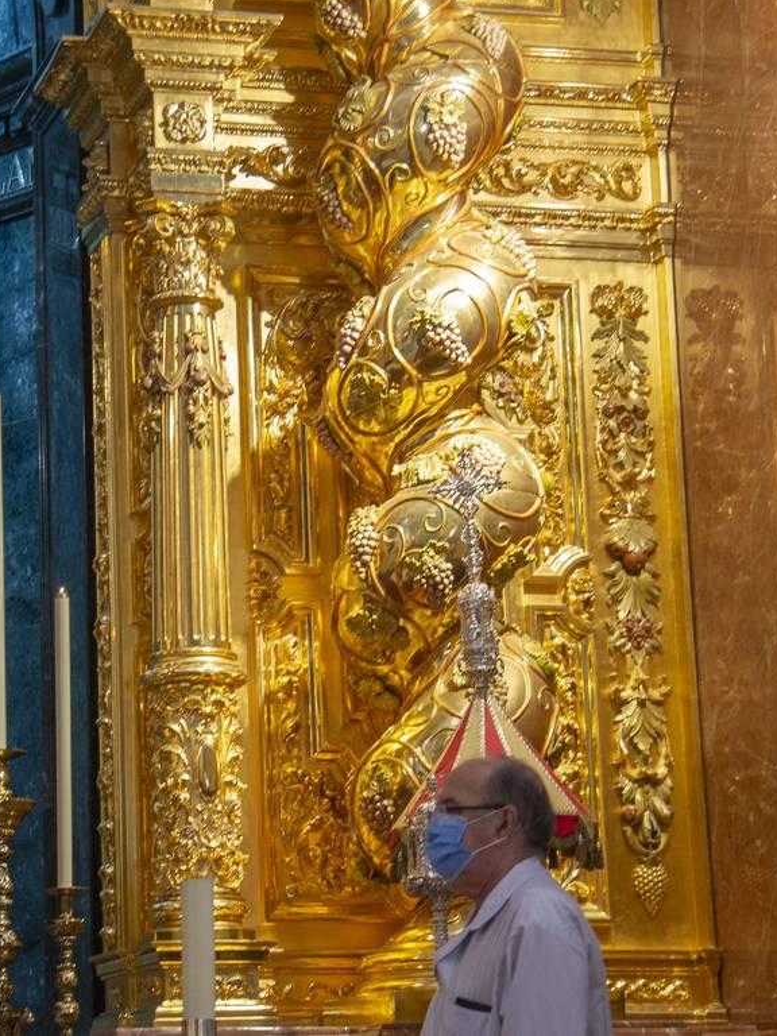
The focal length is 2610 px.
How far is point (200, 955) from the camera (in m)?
4.83
